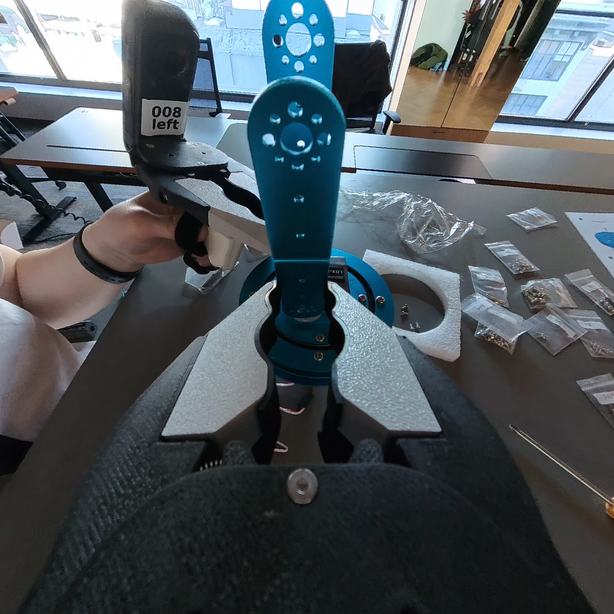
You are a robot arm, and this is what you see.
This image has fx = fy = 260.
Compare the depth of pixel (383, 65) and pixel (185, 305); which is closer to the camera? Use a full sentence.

Of pixel (383, 65) and pixel (185, 305), the shallower in depth is pixel (185, 305).

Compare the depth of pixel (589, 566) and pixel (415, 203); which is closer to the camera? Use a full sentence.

Of pixel (589, 566) and pixel (415, 203), the shallower in depth is pixel (589, 566).

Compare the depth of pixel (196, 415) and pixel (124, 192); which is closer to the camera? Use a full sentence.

Of pixel (196, 415) and pixel (124, 192), the shallower in depth is pixel (196, 415).

